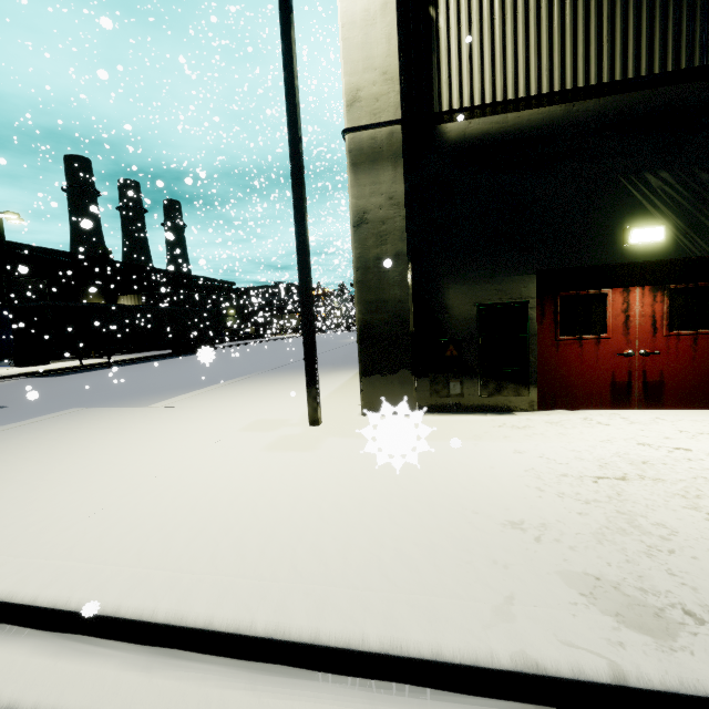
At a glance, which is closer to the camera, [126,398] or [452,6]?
[452,6]

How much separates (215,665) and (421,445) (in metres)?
2.21

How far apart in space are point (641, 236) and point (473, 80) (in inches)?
140

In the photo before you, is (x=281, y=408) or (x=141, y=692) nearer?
(x=141, y=692)

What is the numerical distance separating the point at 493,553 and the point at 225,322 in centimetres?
5261

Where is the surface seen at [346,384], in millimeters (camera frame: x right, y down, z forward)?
(-229, 840, 9773)

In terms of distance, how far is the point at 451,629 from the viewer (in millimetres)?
1880

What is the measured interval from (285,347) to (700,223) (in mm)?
30525

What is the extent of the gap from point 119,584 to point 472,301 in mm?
5655

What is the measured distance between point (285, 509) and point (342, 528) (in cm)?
66

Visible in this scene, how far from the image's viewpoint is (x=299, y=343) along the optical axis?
37.9m

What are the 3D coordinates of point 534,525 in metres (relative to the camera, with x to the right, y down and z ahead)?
(1.43, 1.36, 2.82)

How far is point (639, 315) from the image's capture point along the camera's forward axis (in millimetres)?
5637

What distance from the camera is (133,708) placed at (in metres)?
1.80

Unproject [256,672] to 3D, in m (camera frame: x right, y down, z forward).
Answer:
(-0.54, 1.75, 1.94)

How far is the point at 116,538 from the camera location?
9.73ft

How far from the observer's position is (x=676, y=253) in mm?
5355

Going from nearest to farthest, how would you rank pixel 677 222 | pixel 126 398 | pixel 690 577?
pixel 690 577
pixel 677 222
pixel 126 398

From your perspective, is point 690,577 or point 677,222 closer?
point 690,577

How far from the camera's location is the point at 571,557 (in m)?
2.43

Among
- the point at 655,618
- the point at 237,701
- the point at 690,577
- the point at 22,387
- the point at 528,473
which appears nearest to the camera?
the point at 237,701

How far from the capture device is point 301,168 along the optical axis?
5.58 metres

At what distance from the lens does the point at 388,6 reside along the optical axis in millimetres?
5625
